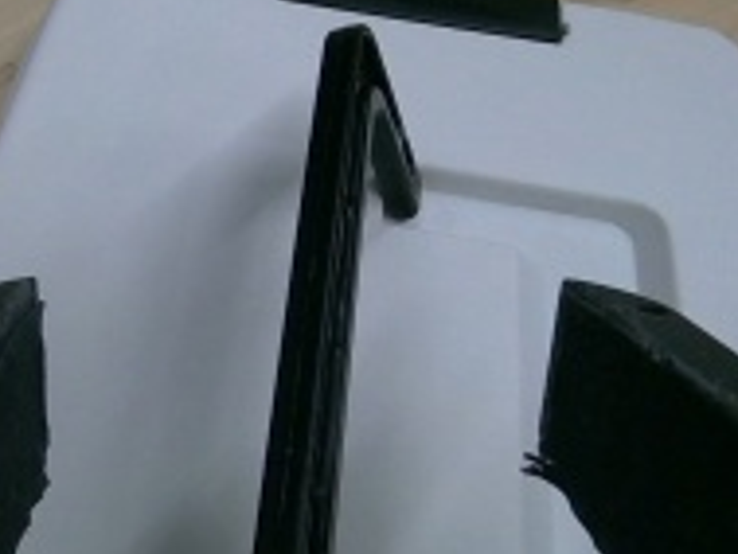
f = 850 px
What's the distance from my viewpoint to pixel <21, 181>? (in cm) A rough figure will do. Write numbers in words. Seventeen centimetres
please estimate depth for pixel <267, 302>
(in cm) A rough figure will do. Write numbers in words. Sixteen centimetres
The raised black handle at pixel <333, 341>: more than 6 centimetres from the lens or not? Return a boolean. True
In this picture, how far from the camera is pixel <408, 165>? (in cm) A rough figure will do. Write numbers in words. Seventeen centimetres
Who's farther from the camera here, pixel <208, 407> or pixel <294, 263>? Pixel <208, 407>
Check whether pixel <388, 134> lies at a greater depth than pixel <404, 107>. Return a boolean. False
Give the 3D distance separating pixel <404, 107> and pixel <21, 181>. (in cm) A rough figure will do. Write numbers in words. Nine centimetres
